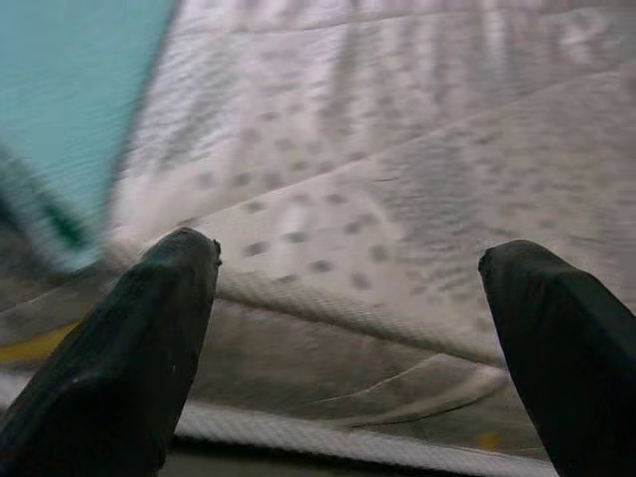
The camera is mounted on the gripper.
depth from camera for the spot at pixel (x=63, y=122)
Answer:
It's roughly 5.9 inches from the lens.
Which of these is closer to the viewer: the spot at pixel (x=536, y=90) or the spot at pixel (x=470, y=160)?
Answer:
Going with the spot at pixel (x=470, y=160).
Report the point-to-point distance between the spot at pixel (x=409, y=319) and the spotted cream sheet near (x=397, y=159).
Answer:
I get 3.7 inches.
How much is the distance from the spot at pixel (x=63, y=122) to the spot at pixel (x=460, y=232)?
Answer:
I'd say 7.6 inches.
